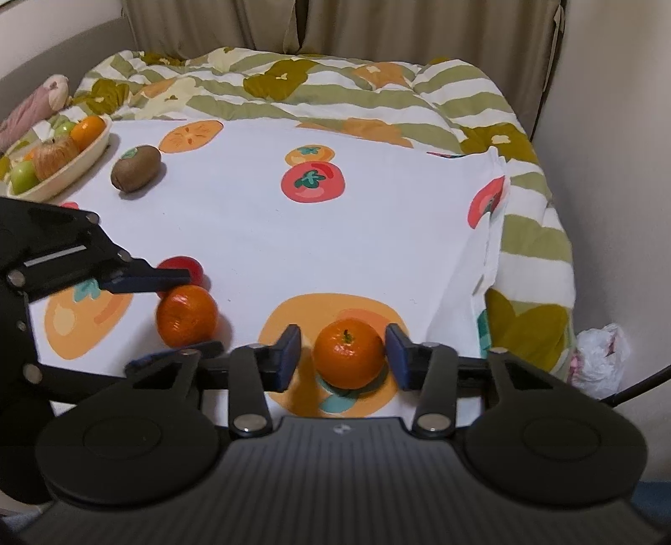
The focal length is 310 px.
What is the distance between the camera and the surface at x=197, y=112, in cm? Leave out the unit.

79.0

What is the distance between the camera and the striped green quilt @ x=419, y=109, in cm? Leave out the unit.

70.2

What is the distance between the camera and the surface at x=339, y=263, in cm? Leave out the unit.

21.8

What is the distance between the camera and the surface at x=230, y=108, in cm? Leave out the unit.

80.2

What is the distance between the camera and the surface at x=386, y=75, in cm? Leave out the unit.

95.1

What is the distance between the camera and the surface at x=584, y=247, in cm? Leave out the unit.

65.9

